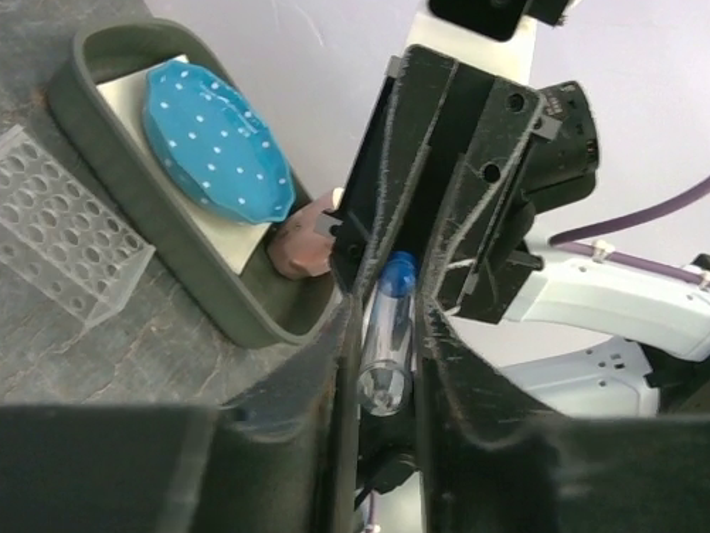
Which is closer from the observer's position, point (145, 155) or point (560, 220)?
point (145, 155)

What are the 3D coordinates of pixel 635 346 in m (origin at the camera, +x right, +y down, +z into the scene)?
(0.241, 0.069, 0.462)

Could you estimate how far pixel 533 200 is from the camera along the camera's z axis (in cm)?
33.0

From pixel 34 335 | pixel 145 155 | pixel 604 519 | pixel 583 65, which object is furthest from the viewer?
pixel 583 65

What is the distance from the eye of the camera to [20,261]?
15.48 inches

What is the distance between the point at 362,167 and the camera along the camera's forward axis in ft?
0.79

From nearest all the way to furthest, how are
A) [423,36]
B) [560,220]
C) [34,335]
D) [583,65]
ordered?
1. [423,36]
2. [34,335]
3. [583,65]
4. [560,220]

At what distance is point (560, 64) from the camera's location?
66.2 centimetres

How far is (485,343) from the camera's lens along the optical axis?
80.0 cm

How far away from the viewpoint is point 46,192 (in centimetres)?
40.2

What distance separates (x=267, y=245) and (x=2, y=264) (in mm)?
328

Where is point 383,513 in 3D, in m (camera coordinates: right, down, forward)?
(0.033, 0.282, 0.644)

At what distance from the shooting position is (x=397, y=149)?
0.21 m

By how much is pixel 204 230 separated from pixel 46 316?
17.4 cm

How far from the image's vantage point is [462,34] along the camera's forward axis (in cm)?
23.9

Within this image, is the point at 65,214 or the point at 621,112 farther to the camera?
the point at 621,112

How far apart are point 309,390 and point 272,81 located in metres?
0.72

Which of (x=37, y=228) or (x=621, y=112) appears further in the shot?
(x=621, y=112)

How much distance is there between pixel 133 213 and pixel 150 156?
0.191 ft

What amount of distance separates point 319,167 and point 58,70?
0.36m

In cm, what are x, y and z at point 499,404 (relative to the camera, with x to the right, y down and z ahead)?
(2.1, 2.0, 7.9)

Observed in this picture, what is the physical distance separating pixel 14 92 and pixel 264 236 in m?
0.30

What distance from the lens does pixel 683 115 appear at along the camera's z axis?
0.65m
